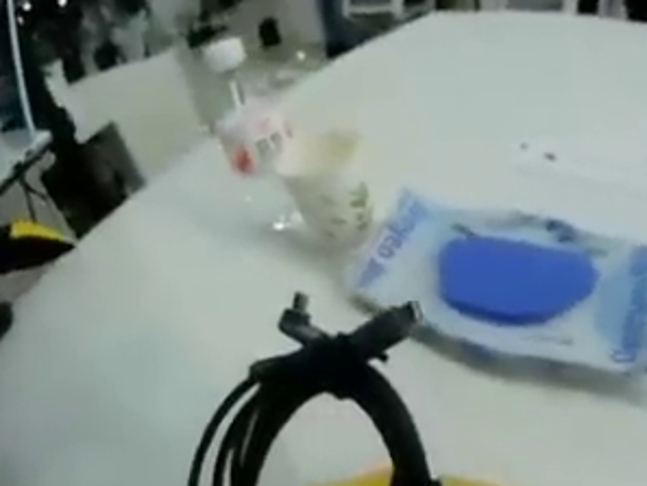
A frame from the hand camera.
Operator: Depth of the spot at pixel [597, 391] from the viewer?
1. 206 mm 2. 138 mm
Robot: 1. 206 mm
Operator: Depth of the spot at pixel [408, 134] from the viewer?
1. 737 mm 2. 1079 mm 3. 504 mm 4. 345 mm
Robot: 3. 504 mm
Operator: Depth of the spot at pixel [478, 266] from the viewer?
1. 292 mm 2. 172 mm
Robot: 1. 292 mm
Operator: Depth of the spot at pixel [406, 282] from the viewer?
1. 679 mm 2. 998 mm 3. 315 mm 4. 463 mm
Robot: 3. 315 mm
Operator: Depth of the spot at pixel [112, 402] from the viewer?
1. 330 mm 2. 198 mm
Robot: 1. 330 mm
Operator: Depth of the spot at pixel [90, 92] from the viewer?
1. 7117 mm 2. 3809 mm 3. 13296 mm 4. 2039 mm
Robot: 4. 2039 mm
